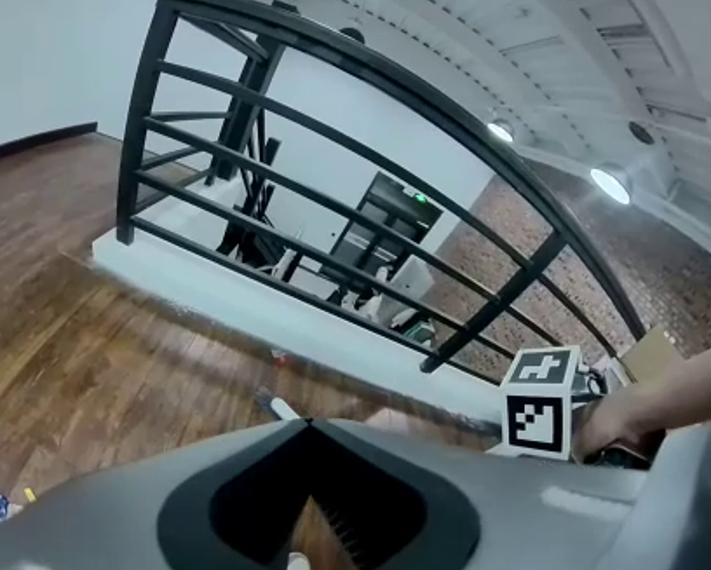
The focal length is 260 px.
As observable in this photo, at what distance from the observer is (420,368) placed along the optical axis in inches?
47.95

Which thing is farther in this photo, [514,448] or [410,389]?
[410,389]

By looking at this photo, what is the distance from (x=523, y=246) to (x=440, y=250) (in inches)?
94.09

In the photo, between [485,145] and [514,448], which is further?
[485,145]

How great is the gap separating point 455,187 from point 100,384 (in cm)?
612.1

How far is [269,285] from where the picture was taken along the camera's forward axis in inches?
35.79

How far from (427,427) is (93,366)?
1306mm

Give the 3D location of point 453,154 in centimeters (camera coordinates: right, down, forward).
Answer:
(199.1, -253.6, 489.4)

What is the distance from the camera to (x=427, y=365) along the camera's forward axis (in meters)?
1.202

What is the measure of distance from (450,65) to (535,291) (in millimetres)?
4339

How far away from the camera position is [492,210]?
218.29 inches

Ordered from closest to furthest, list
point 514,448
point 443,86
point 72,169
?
point 514,448 < point 72,169 < point 443,86

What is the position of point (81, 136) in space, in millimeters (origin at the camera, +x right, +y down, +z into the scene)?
(-2080, -1234, 1218)

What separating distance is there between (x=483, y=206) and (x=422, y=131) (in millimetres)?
2349

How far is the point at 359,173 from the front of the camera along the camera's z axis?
4.976 m

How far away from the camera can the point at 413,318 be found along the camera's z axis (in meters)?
5.718

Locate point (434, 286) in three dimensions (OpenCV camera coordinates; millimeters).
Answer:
(1919, 36, 6406)

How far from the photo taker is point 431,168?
499.5 cm

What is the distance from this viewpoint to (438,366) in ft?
3.939

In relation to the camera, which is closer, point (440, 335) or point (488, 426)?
point (488, 426)

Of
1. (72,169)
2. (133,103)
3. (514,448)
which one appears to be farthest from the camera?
(72,169)

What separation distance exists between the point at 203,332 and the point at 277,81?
4.471 m

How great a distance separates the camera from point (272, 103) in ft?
1.946
